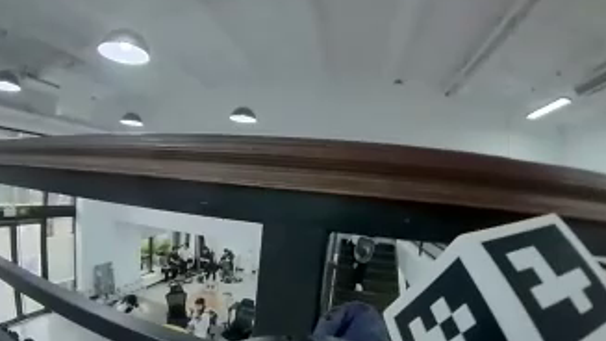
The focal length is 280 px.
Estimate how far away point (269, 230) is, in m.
0.27
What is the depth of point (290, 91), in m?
6.48
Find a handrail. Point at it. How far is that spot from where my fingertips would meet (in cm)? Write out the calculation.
Where the fingertips would meet: pixel (308, 329), depth ≈ 11.0 cm
Handrail: pixel (338, 167), depth ≈ 24.5 cm
Ahead = object depth − fingertip depth = 24.5 − 11.0 = 13.5 cm
Right of the fingertips ≈ 3.5 cm
Down from the fingertips ≈ -8.2 cm
Distance = √(ahead² + right² + down²) = √(13.5² + 3.5² + (-8.2)²) = 16.2 cm
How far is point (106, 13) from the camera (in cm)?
358.8
